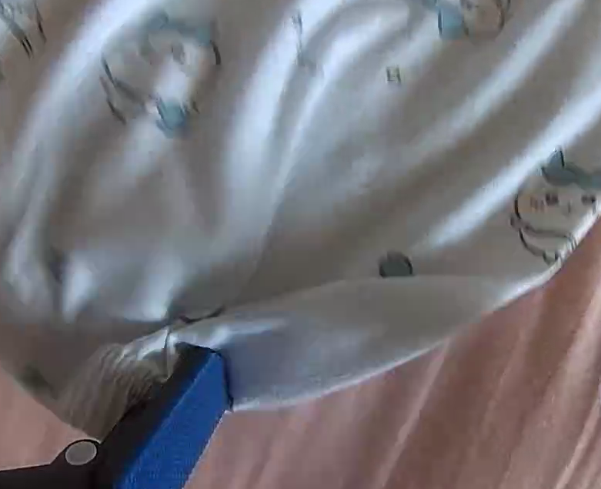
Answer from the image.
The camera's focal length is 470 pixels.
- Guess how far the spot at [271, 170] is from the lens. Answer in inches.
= 4.7
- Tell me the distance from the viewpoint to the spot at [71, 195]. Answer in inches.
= 4.6
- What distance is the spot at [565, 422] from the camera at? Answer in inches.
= 4.7
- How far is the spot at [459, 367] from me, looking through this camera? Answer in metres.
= 0.124
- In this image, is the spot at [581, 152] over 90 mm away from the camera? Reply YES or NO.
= YES
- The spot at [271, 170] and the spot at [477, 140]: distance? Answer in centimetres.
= 5.6
